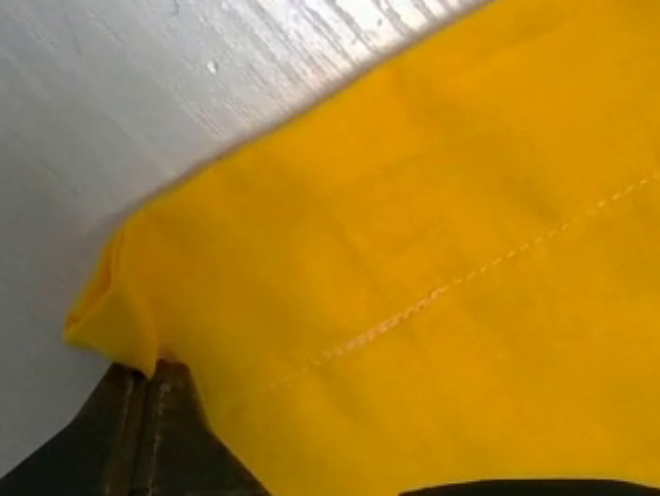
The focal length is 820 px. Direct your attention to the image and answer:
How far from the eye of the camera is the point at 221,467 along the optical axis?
0.091 m

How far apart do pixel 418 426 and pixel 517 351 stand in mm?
23

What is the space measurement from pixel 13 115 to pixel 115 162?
1.9 cm

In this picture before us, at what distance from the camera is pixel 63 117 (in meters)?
0.133

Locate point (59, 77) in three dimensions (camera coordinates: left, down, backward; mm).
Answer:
(45, -29, -132)

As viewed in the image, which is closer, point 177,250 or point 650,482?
point 177,250

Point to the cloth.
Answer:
(530,198)

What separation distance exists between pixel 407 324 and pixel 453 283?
11 mm

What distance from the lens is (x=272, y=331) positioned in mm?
148

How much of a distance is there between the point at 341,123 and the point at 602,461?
8.4 centimetres

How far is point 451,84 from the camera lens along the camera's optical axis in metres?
0.144

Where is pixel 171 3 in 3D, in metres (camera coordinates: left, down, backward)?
(0.026, -0.040, -0.133)

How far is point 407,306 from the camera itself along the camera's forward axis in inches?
5.96

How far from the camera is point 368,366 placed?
15.2 cm

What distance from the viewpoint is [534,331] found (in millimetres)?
157

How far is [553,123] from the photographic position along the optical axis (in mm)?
148

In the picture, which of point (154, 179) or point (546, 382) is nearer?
point (154, 179)
